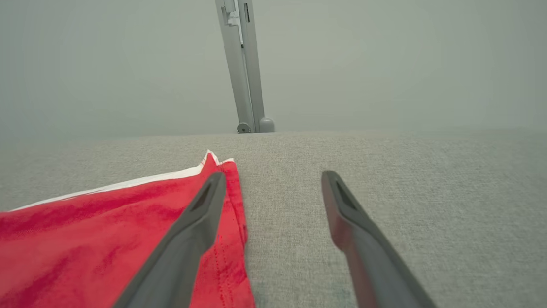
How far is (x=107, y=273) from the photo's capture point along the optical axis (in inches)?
5.77

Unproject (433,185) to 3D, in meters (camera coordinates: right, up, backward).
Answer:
(0.141, -0.028, -0.217)

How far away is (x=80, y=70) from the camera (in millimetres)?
599

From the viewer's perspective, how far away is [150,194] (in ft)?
0.665

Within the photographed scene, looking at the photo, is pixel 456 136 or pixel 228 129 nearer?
pixel 456 136

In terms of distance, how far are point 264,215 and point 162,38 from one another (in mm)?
521

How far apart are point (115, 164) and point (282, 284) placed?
24.9 centimetres

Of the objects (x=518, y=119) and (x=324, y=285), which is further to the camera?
(x=518, y=119)

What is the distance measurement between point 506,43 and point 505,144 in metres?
0.367

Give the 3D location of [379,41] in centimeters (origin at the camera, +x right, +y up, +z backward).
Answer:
(21.9, 23.3, -51.2)

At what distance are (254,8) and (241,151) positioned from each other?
36.8cm

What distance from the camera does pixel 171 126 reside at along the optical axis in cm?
66.7

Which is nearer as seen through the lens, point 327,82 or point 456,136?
point 456,136

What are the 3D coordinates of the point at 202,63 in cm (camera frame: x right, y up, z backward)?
(-16.5, 21.1, -56.3)

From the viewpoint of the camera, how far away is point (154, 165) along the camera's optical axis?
27.6 centimetres

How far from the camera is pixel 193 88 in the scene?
60.0 cm

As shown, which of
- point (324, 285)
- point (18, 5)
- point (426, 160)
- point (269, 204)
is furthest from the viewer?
point (18, 5)

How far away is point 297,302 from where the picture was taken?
0.461 feet

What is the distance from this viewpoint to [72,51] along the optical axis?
1.870ft

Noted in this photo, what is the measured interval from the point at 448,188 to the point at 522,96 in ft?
1.757

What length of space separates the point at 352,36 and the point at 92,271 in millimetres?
561

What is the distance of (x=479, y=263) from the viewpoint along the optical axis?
154mm

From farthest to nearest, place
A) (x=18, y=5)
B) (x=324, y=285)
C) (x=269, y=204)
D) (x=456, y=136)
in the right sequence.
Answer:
(x=18, y=5)
(x=456, y=136)
(x=269, y=204)
(x=324, y=285)
